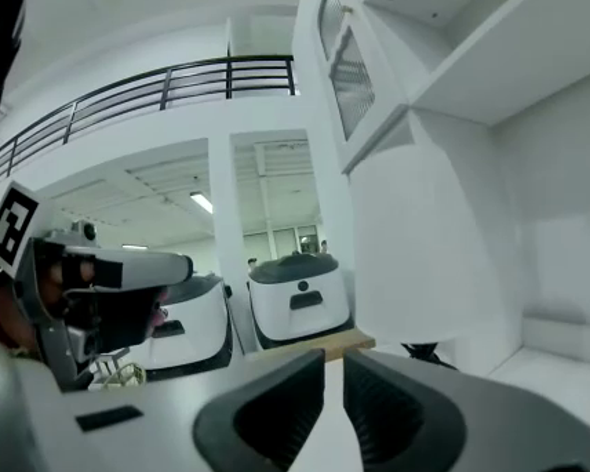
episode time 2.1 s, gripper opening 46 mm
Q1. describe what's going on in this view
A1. A gripper with dark fingertips points into a bright white indoor space, with a white lampshade and cabinet shelving on the right. Another handheld gripper-like device with a black and white marker is at the left. Behind are two bulky white and black machines, and a dark railing runs along an upper level.

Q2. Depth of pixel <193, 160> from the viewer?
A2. 2.69 m.

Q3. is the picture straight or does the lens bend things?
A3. Strong wide-angle distortion

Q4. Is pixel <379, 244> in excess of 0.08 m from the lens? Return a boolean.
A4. True

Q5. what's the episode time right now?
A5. The episode time is 2.1 s.

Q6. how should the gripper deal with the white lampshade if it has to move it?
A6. Grip it gently and move it slowly so the shade doesn't dent or tip over.

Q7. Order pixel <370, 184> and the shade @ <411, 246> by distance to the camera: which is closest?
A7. The shade @ <411, 246>.

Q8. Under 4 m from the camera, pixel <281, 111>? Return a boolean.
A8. True

